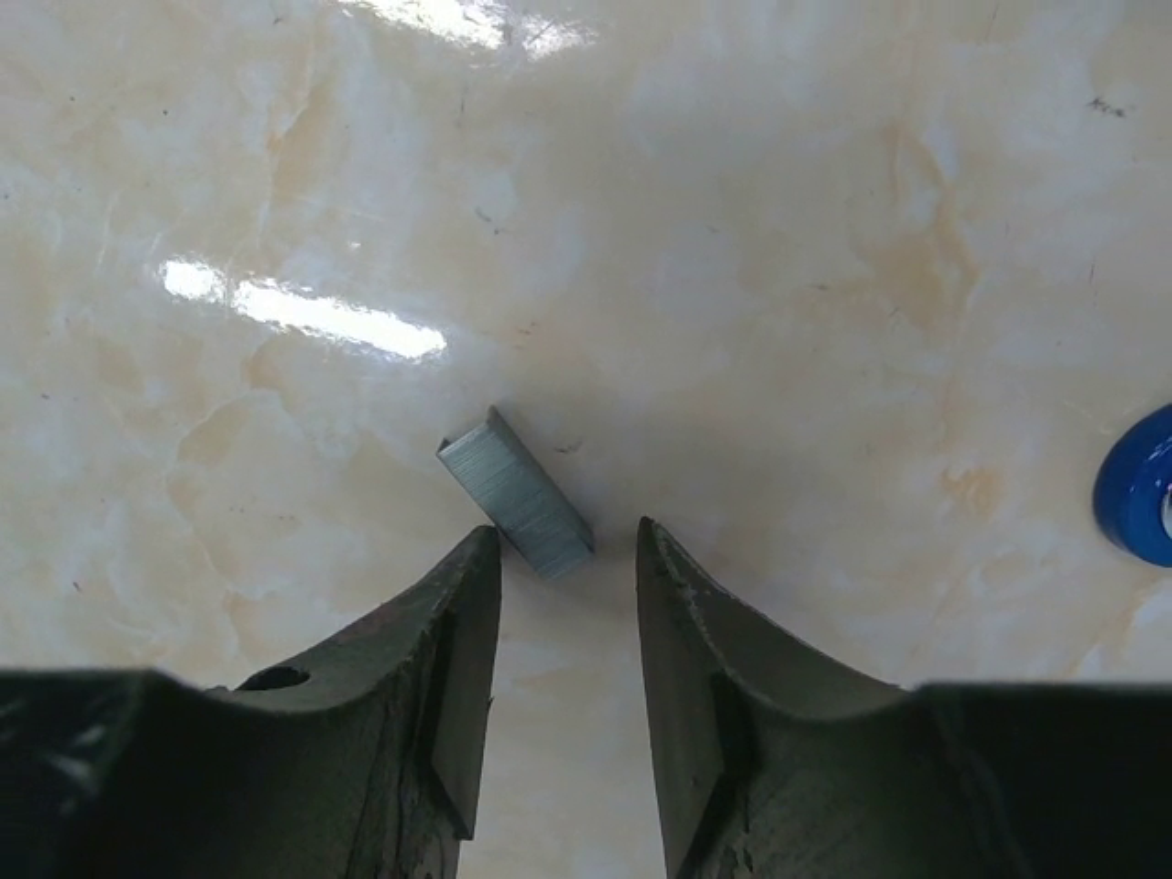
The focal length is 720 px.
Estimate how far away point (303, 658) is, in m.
0.082
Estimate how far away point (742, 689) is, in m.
0.070
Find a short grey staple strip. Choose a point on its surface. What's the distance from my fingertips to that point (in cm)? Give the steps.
Where the fingertips would meet: at (567, 543), depth ≈ 14.9 cm
Short grey staple strip: at (489, 462), depth ≈ 14.0 cm
Ahead = object depth - fingertip depth = 14.0 - 14.9 = -0.9 cm
Right of the fingertips ≈ -1.5 cm
Down from the fingertips ≈ -1.7 cm
Total distance = sqrt(ahead^2 + right^2 + down^2) = sqrt((-0.9)^2 + (-1.5)^2 + (-1.7)^2) = 2.4 cm
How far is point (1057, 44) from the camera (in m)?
0.116
